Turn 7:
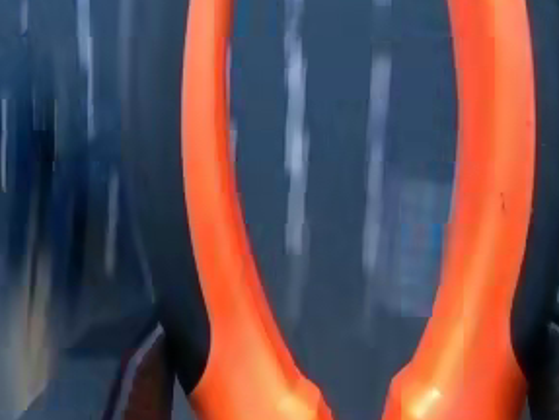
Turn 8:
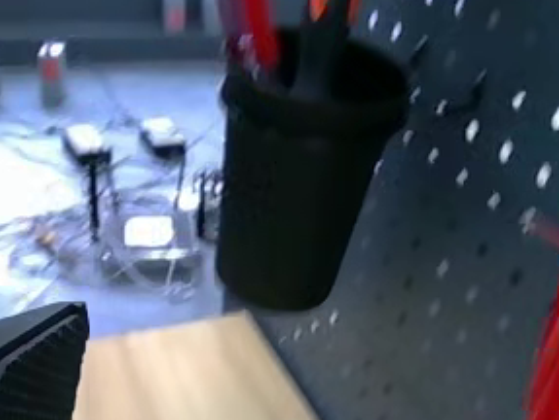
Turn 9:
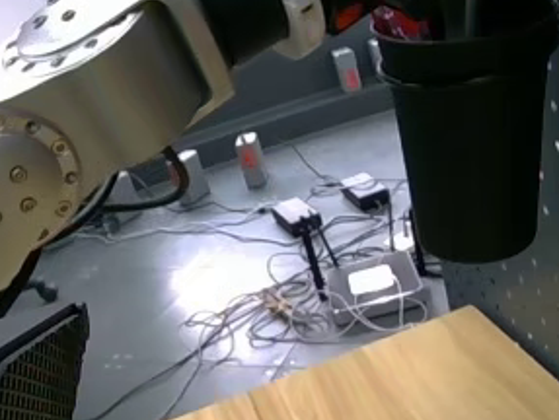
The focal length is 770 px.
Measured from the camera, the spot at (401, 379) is 55.8 centimetres away.
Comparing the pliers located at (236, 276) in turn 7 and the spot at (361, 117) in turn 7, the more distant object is the spot at (361, 117) in turn 7.
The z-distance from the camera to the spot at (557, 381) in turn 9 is 51.3 centimetres.
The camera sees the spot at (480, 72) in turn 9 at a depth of 34.6 centimetres.
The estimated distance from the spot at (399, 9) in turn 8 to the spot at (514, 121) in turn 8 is 9.9 centimetres.
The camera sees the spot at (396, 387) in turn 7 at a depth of 8.9 centimetres.
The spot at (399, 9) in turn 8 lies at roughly 38.0 centimetres from the camera.
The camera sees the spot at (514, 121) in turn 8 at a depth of 31.2 centimetres.
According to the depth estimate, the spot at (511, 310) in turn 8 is 32.6 centimetres from the camera.
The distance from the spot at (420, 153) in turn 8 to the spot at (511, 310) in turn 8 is 9.4 centimetres.
